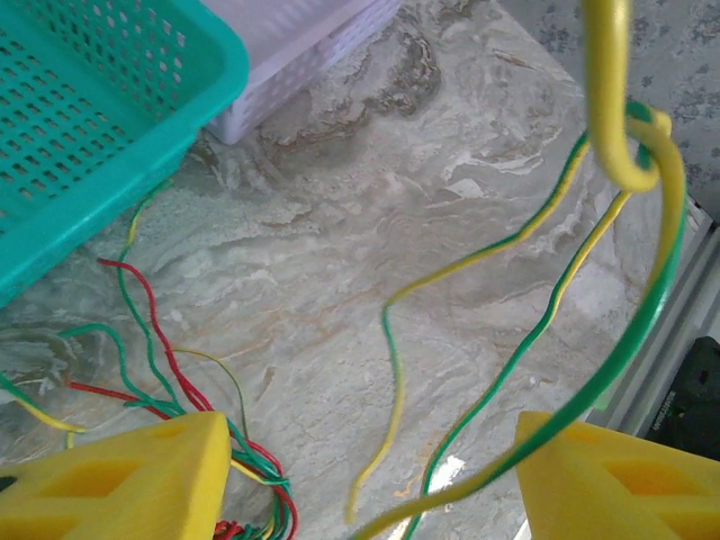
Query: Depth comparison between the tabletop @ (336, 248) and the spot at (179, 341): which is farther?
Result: It would be the tabletop @ (336, 248).
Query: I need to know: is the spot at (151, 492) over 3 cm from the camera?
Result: Yes
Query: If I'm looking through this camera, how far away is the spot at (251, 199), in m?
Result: Looks like 0.325 m.
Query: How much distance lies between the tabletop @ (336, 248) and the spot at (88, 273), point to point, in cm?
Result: The distance is about 16.4 cm.
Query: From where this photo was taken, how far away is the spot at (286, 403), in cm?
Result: About 28.5 cm from the camera.
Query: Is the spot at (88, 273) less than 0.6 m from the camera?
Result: Yes
